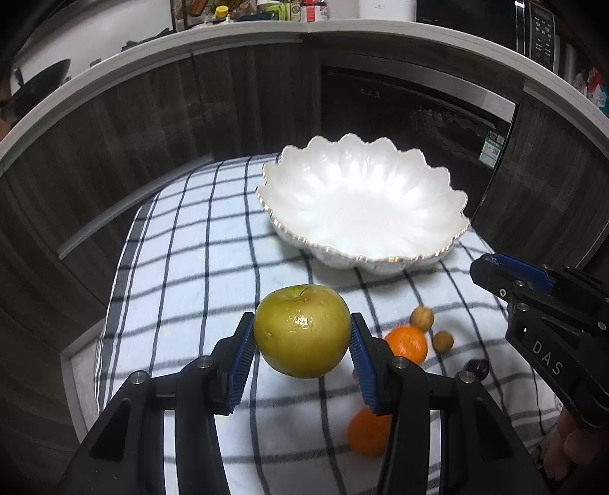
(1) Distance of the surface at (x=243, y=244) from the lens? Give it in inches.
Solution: About 12.3in.
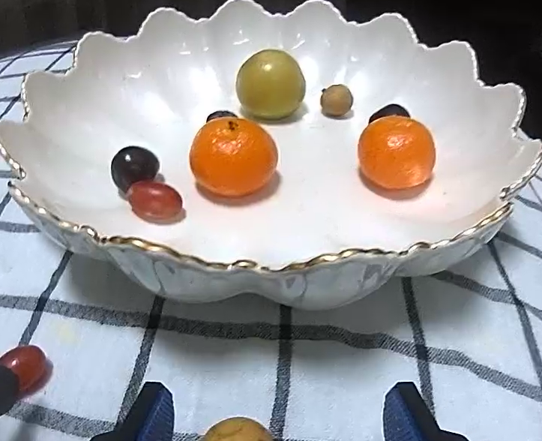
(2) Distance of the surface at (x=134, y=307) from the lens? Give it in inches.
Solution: About 8.2in.
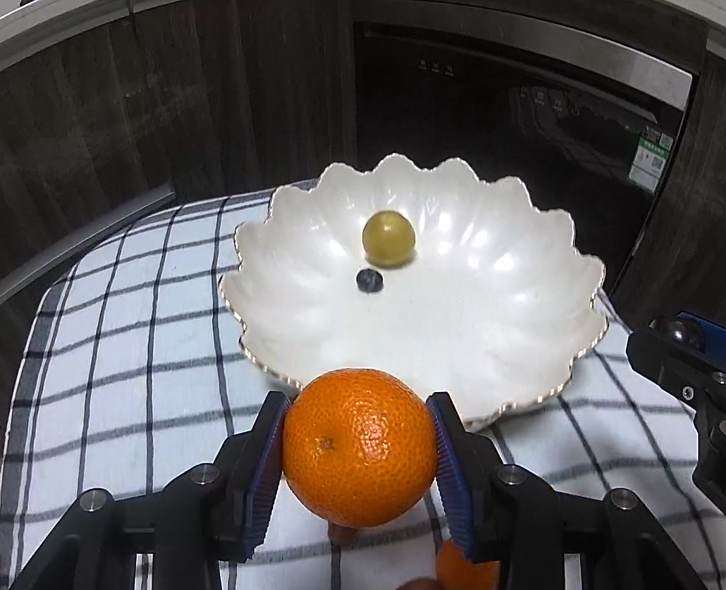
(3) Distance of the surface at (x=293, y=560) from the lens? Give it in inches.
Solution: About 7.4in.
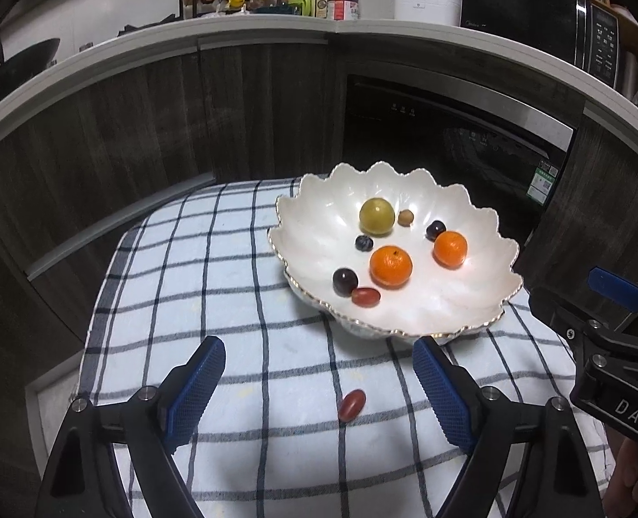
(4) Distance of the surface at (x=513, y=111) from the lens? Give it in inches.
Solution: About 13.9in.
